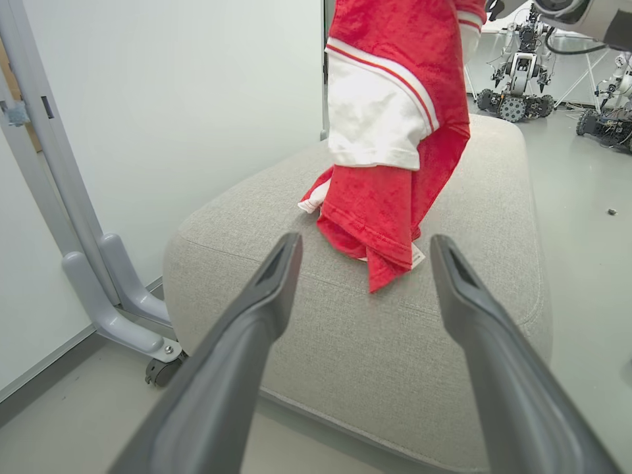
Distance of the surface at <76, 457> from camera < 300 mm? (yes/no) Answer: No
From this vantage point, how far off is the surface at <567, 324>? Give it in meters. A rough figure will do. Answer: About 0.72 m.
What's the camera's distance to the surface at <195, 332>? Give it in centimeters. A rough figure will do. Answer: Looks like 51 cm.
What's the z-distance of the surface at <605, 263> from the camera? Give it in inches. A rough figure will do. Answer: About 36 in.
